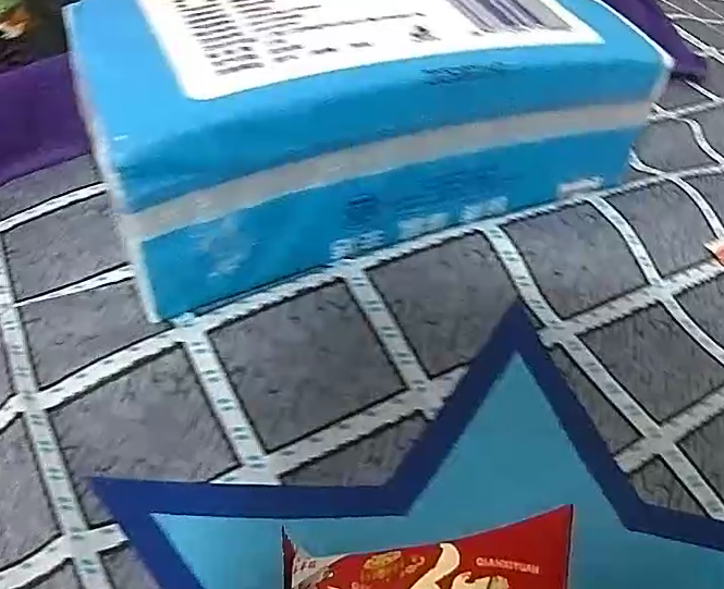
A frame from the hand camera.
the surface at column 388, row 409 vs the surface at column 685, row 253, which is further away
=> the surface at column 685, row 253
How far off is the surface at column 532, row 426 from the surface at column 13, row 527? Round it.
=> 12 cm
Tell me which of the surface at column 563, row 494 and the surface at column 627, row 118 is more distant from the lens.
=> the surface at column 627, row 118
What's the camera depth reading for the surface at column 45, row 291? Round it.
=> 17 cm
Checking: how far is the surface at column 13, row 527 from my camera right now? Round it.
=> 12 cm
